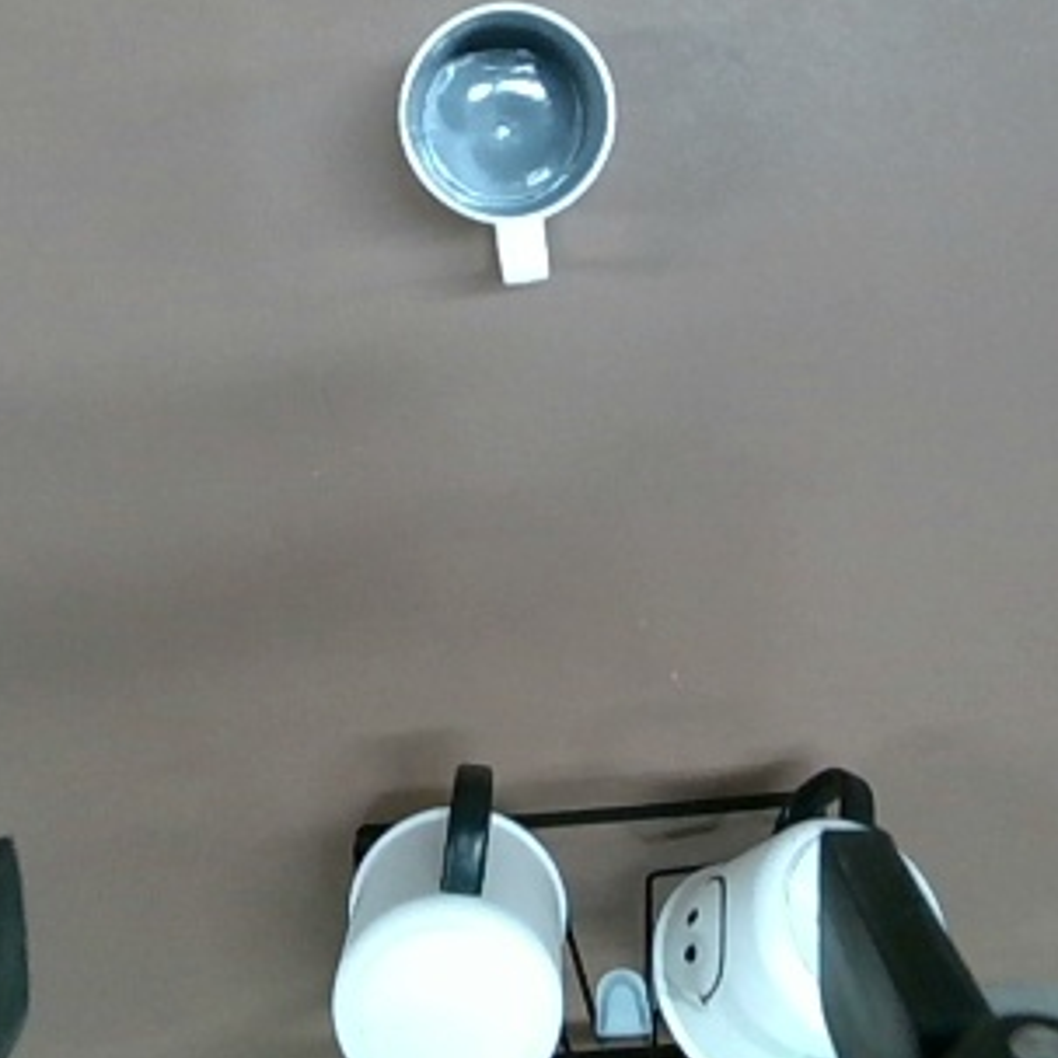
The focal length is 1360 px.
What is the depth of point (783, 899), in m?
0.50
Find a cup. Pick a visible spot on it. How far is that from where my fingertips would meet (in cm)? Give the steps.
Where the fingertips would meet: pixel (422, 857), depth ≈ 16.4 cm
Cup: pixel (452, 979), depth ≈ 50.0 cm
Forward = object depth - fingertip depth = 50.0 - 16.4 = 33.6 cm
Right of the fingertips ≈ -1.1 cm
Down from the fingertips ≈ 16.9 cm
Straight-line distance = √(forward² + right² + down²) = √(33.6² + (-1.1)² + 16.9²) = 37.6 cm
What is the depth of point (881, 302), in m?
0.62
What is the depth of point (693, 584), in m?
0.64
